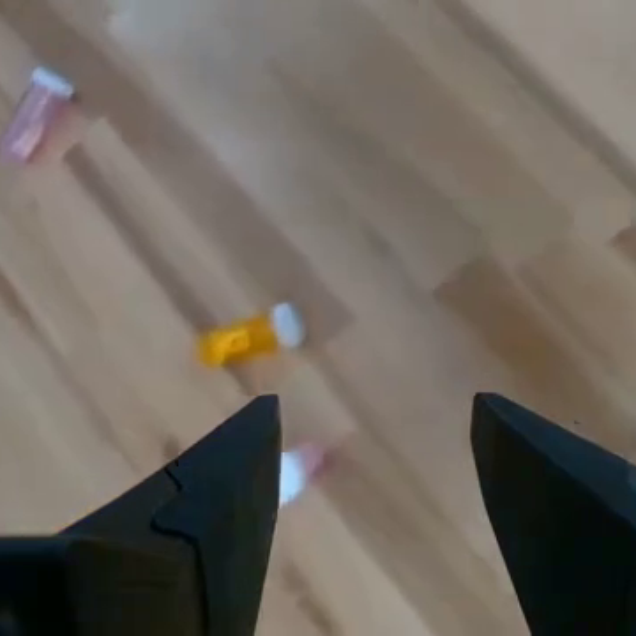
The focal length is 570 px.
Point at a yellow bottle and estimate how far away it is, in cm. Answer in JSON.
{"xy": [271, 333], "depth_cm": 35.4}
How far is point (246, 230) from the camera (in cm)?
37.2
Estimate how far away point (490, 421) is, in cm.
9.6
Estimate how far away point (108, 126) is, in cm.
39.9
